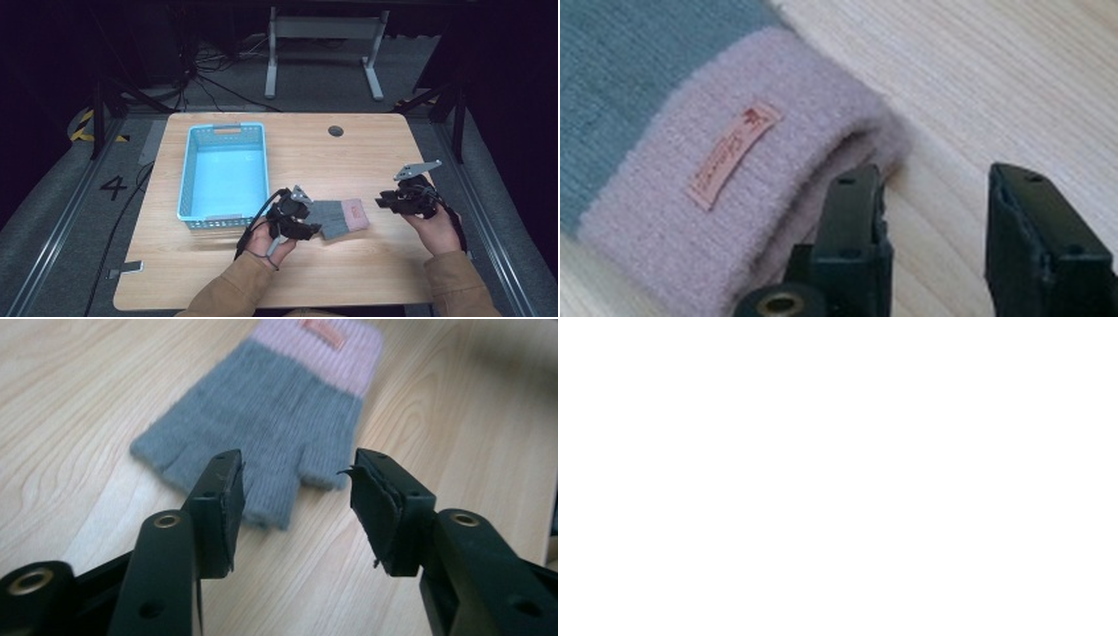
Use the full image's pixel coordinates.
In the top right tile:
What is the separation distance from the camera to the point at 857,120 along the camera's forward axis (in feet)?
0.501

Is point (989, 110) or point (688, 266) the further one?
point (989, 110)

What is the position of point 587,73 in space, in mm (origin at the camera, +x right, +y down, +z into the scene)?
(-80, -27, 189)

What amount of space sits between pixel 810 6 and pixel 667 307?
0.395 ft

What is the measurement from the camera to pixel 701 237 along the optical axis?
14.6cm

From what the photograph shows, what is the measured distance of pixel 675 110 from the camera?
0.163 meters

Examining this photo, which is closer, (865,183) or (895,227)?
(865,183)

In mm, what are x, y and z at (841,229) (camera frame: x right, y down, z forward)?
(1, 11, 84)

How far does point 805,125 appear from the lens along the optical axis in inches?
5.88

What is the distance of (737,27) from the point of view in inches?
7.69

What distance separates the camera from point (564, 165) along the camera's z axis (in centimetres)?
17.6

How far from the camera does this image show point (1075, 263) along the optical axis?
0.069m

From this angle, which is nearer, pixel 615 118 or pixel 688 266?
pixel 688 266

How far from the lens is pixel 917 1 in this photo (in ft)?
0.691

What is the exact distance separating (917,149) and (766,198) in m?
0.065

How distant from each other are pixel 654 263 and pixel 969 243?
0.093 meters

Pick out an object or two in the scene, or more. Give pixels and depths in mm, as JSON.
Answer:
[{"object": "glove", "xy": [623, 144], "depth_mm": 174}]

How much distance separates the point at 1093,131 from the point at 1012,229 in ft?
0.400
